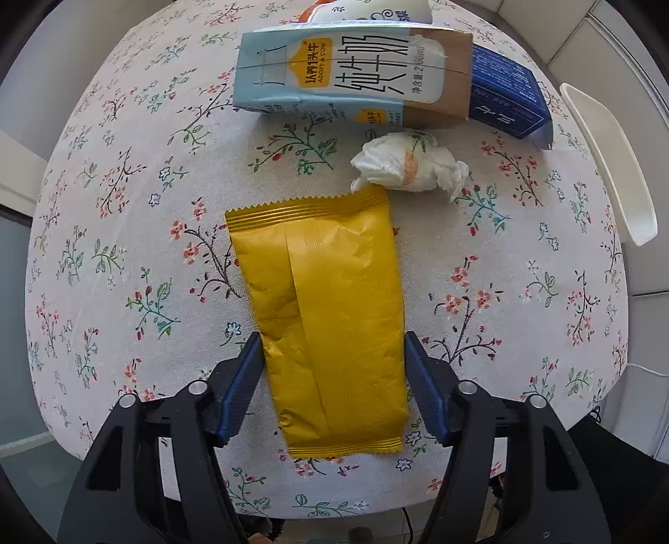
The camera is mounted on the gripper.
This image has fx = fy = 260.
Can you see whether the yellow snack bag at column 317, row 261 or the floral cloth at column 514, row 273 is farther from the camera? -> The floral cloth, I'd say.
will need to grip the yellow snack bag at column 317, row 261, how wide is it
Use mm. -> I'd estimate 63 mm.
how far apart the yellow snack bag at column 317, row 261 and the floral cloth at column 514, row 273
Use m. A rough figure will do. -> ~0.11 m
